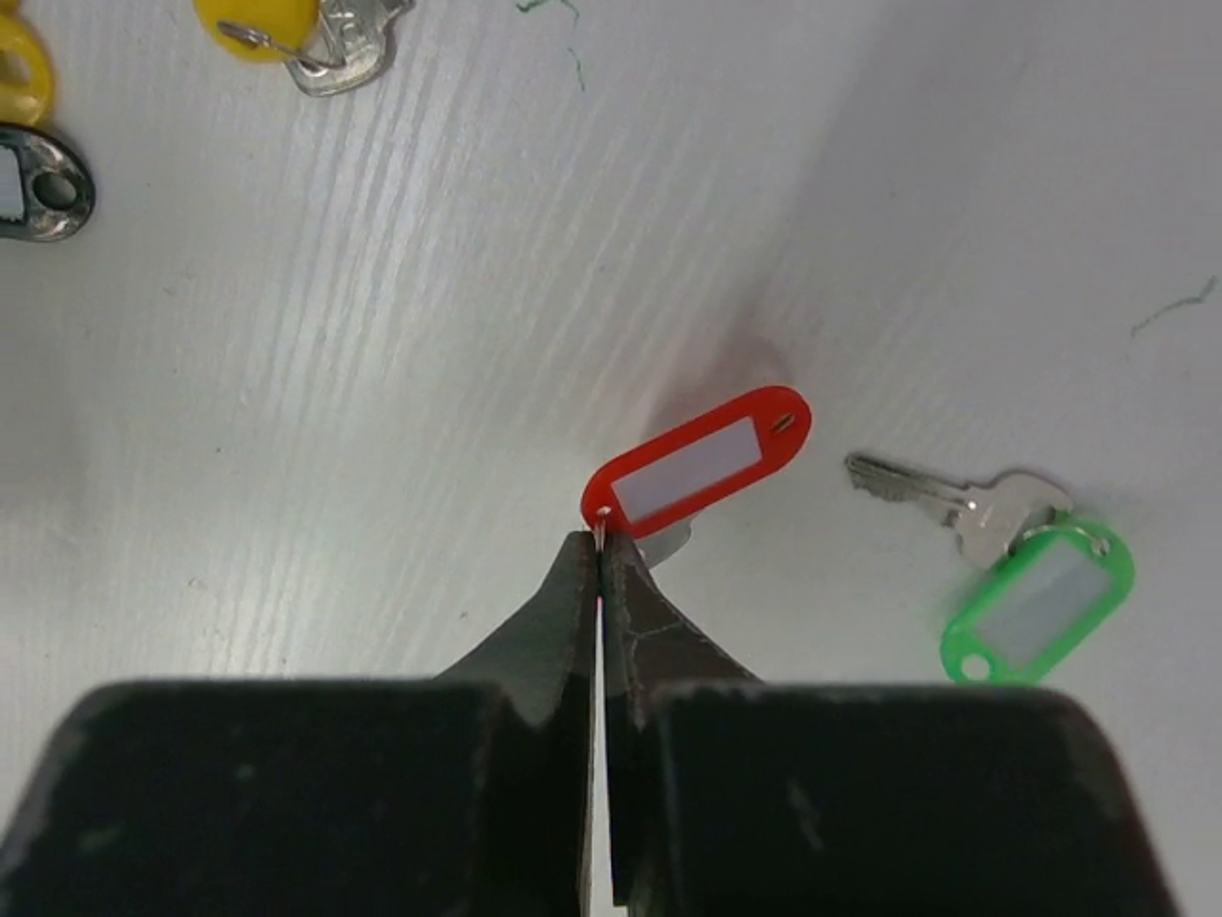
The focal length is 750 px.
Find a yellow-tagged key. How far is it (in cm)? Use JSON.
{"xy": [281, 27], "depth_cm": 13.0}
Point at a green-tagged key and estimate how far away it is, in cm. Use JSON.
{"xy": [1066, 574], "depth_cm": 16.5}
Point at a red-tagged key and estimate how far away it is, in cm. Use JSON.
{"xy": [749, 438], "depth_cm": 14.4}
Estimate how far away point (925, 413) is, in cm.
16.1
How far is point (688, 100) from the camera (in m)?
0.14
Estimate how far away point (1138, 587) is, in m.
0.18
